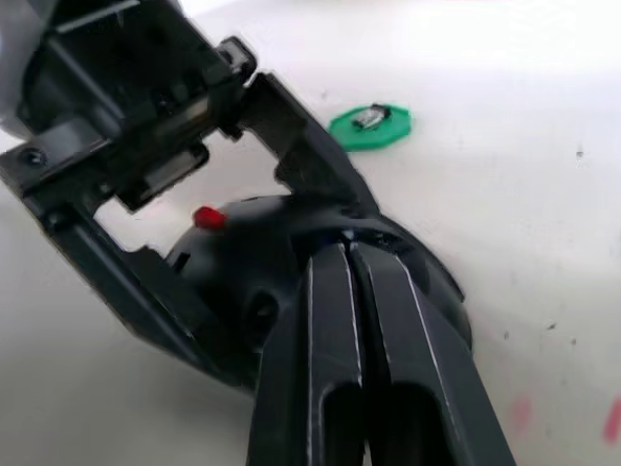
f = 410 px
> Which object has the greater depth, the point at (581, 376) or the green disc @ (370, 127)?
green disc @ (370, 127)
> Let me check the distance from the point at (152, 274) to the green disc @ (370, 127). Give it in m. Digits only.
0.16
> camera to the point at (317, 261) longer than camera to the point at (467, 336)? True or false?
False.
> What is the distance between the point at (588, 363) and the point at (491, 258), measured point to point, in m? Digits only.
0.04
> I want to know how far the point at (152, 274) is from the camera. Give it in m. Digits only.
0.10
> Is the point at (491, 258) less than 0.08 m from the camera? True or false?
False.
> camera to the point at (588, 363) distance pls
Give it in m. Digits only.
0.11
